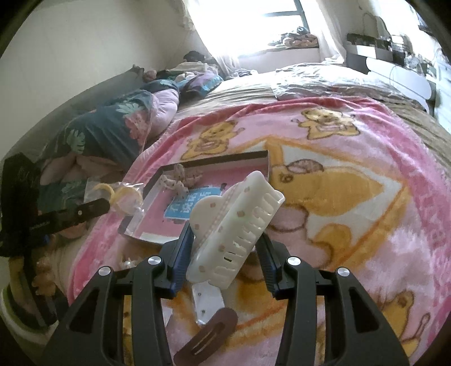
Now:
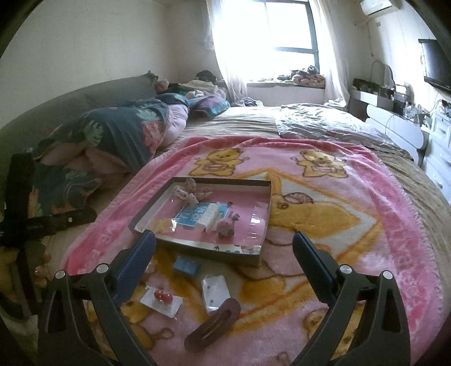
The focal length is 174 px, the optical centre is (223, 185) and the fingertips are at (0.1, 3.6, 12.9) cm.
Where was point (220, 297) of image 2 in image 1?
[212, 305]
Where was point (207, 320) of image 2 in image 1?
[198, 333]
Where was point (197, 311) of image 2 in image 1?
[188, 322]
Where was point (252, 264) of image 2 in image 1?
[249, 260]
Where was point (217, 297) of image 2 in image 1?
[209, 306]
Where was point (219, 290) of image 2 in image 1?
[211, 297]
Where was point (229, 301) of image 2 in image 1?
[222, 311]
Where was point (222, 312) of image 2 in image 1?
[214, 325]
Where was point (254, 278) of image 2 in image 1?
[254, 279]
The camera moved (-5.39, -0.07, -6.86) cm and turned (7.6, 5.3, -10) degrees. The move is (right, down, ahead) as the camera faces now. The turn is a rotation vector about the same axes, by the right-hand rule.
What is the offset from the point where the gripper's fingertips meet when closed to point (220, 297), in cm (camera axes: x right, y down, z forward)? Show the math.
Match in image 1: (212, 305)
Lens distortion: too large to triangulate
Depth by eye: about 22.7 cm
Right of the camera: about -0.5 cm
Down from the camera: about 17.3 cm
Offset = (right, down, depth) - fingertips = (-0.5, 17.3, 22.7) - (0.1, 3.6, 12.9) = (-0.6, 13.7, 9.8) cm
Between the fingers? no
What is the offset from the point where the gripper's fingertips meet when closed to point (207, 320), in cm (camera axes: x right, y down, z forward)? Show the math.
Match in image 1: (198, 333)
Lens distortion: too large to triangulate
Depth by eye: about 18.2 cm
Right of the camera: about -2.2 cm
Down from the camera: about 18.5 cm
Offset = (right, down, depth) - fingertips = (-2.2, 18.5, 18.2) - (0.1, 3.6, 12.9) = (-2.3, 14.9, 5.3) cm
Between the fingers? no
